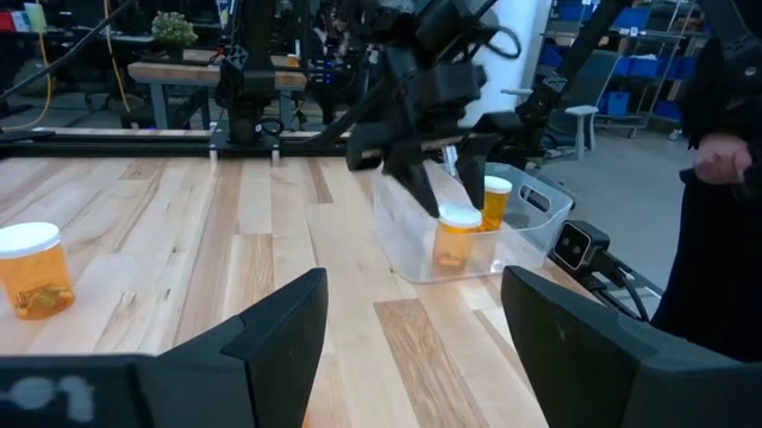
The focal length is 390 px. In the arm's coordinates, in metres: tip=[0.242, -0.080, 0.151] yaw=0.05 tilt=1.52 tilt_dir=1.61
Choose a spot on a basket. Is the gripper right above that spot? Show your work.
Basket: pixel (524, 232)
Going straight down, the gripper lands: below the picture
Error right in the picture ≈ 0.149 m
Error up in the picture ≈ 0.279 m
Picture right, in the arm's axes = (cos(yaw), sin(yaw)) = (cos(0.05), sin(0.05)) = (0.999, 0.050)
Picture up, in the arm's axes = (-sin(yaw), cos(yaw)) = (-0.050, 0.999)
Move = error right × picture right + error up × picture up = 0.149 × (0.999, 0.050) + 0.279 × (-0.050, 0.999) = (0.135, 0.286) m
New position = tip + move = (0.242, -0.080) + (0.135, 0.286) = (0.377, 0.206) m
Length of the move = √(0.135² + 0.286²) = 0.316 m
Lined up (within 0.02 m)? 0.316 ≥ 0.02, so no
